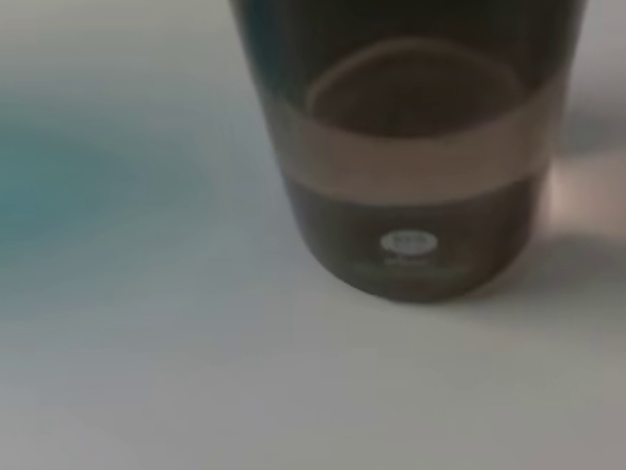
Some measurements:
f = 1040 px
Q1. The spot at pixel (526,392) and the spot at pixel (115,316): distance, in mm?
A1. 101 millimeters

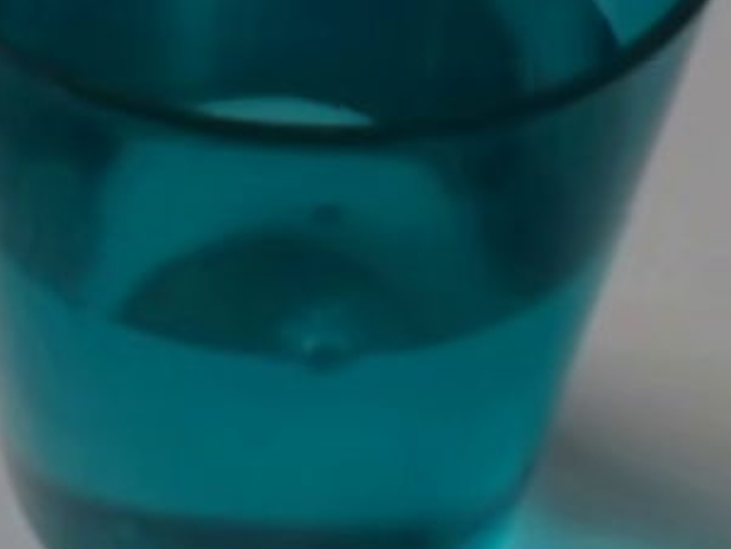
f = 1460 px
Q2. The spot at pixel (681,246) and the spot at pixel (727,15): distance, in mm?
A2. 55 millimeters

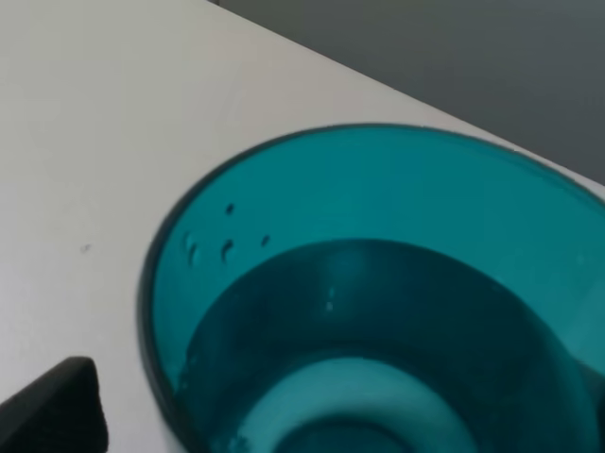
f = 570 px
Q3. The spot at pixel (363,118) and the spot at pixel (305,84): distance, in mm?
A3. 37 millimeters

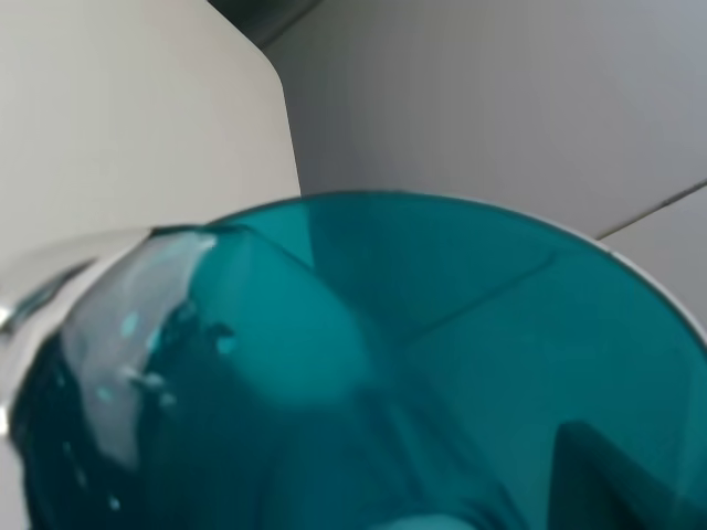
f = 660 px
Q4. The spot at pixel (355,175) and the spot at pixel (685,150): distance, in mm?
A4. 285 millimeters

